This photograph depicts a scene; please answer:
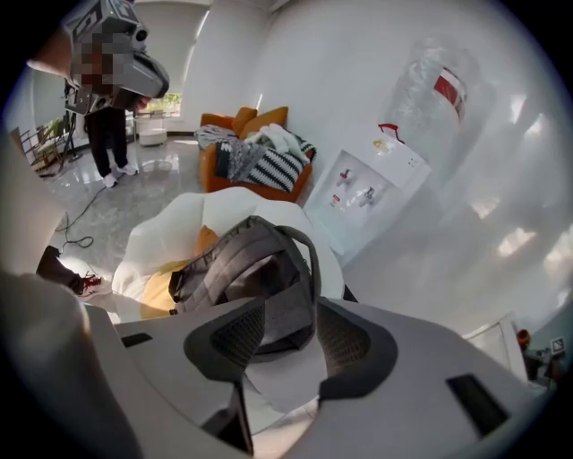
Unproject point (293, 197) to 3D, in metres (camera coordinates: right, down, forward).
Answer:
(0.024, -0.225, 0.943)

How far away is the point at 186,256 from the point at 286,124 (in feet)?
3.899

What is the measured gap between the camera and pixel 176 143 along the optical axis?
61.07 inches

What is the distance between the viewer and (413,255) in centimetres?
43.2

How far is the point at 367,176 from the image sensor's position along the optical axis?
336mm

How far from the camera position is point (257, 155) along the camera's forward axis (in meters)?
0.600

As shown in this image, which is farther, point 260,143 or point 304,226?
point 260,143

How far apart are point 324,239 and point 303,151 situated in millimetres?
628

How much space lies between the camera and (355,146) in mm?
340

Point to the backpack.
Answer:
[241, 259]

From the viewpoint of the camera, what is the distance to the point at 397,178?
0.886ft

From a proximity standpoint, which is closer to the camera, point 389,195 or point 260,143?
point 389,195

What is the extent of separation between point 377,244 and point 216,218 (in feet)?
2.277

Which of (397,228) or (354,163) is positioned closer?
(354,163)

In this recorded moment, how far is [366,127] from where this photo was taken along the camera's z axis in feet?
0.989

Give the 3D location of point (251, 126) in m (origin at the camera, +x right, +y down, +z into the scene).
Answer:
(-0.347, -0.920, 1.016)

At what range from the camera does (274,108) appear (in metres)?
1.059

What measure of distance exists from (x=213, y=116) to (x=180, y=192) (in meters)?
1.203
